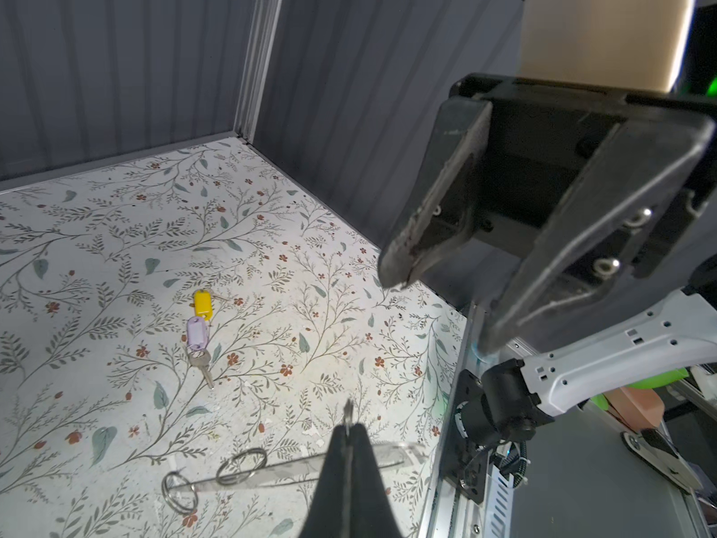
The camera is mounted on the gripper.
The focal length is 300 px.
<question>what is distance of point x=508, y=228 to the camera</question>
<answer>Approx. 15.1 centimeters</answer>
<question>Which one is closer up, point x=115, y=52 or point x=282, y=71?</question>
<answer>Point x=115, y=52</answer>
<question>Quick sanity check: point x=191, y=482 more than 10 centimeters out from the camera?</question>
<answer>Yep</answer>
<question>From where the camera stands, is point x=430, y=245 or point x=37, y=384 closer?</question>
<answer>Point x=430, y=245</answer>
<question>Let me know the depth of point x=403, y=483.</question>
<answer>Approx. 41.0 centimeters</answer>
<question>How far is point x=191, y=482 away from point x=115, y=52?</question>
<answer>Approx. 59.1 centimeters</answer>
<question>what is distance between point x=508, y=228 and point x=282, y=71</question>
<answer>Approx. 73.0 centimeters</answer>
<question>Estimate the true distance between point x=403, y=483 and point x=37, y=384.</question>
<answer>Approx. 43.9 centimeters</answer>
